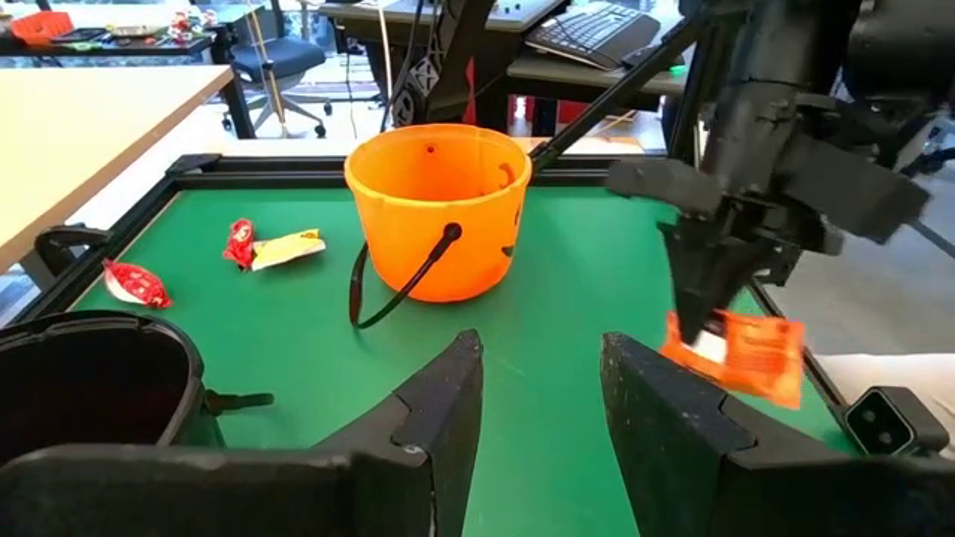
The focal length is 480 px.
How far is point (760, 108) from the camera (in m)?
0.265
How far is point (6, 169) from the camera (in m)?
0.676
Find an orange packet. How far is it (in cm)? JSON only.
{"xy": [757, 370], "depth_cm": 29.0}
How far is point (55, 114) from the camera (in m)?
0.847
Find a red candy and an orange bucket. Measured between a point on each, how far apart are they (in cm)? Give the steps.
Red candy: pixel (135, 284), depth ≈ 49.5 cm
Orange bucket: pixel (436, 176), depth ≈ 56.0 cm
Difference across the image ≈ 33.0 cm
Depth difference = 56.0 − 49.5 = 6.5 cm
Total distance = √(difference across the image² + depth difference²) = √(33.0² + 6.5²) = 33.6 cm
